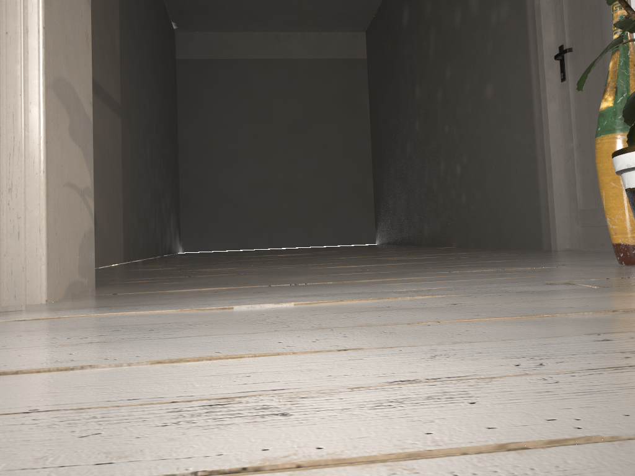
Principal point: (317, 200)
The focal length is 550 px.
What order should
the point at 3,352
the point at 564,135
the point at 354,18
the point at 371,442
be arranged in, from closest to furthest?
the point at 371,442 → the point at 3,352 → the point at 564,135 → the point at 354,18

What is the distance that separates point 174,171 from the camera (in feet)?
22.7

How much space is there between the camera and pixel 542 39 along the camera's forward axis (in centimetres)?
322

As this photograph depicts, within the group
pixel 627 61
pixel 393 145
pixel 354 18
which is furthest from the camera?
pixel 354 18

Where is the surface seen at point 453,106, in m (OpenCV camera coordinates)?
(1.12, -0.77, 4.53)

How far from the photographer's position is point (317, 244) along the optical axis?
7488 mm

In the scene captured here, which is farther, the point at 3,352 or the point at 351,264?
the point at 351,264

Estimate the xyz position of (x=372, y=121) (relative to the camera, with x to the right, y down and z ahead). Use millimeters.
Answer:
(752, -1080, 7523)

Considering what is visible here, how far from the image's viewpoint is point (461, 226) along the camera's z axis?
4446 millimetres

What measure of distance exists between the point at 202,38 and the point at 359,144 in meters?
2.59

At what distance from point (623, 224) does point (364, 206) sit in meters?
5.89

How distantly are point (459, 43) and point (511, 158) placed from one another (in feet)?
4.20

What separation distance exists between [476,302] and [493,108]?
9.96ft

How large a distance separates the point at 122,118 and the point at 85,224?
8.81 ft

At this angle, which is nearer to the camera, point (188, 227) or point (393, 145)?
point (393, 145)

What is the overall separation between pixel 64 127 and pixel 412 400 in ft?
4.50

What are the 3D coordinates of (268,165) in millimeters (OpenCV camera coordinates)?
(-673, -474, 7486)

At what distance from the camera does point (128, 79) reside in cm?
440

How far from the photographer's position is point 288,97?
7.59m

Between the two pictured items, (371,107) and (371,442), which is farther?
(371,107)

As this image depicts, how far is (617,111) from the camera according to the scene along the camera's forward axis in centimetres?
174

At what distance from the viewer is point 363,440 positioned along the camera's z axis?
36cm

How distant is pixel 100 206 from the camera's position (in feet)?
11.4
